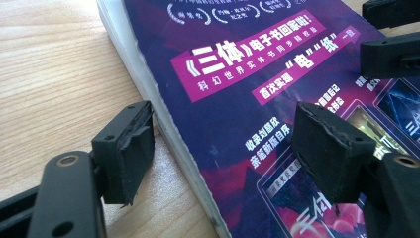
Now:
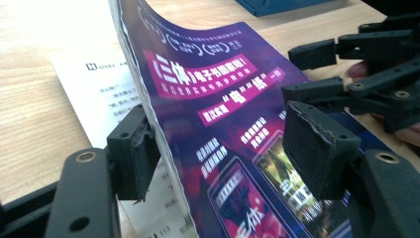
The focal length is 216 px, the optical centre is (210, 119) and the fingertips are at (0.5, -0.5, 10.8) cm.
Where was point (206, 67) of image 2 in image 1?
[264, 31]
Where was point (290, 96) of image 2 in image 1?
[375, 54]
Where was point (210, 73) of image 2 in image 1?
[269, 37]
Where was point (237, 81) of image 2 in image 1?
[302, 42]
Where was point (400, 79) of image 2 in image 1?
out of view
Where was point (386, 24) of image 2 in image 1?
out of view
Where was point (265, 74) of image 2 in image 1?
[336, 34]
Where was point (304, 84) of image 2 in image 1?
[396, 38]
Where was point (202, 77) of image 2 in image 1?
[259, 45]
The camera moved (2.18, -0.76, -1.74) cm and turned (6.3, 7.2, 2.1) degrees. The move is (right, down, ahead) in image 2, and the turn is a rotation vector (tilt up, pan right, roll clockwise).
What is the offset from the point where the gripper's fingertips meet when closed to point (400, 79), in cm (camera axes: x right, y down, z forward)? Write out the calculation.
In image 1: out of view, so can't triangulate
Depth by eye ≈ 12.8 cm
Right of the camera = (x - centre x) · depth / focal length = (400 - 210) · 12.8 / 216 = 11.3 cm
Down from the camera = (y - centre y) · depth / focal length = (79 - 119) · 12.8 / 216 = -2.4 cm
Offset = (right, down, depth) - fingertips = (11.3, -2.4, 12.8) - (0.5, -0.5, 10.8) = (10.8, -1.9, 2.0) cm
If I closed now, would that point be between the fingertips? no
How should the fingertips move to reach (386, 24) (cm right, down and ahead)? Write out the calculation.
In image 1: out of view, so can't triangulate
Depth by eye ≈ 17.9 cm
Right of the camera ≈ 14.8 cm
Down from the camera ≈ -7.9 cm
Offset = (right, down, depth) - fingertips = (14.8, -7.9, 17.9) - (0.5, -0.5, 10.8) = (14.3, -7.4, 7.1) cm
If I closed now, would that point be between the fingertips? no
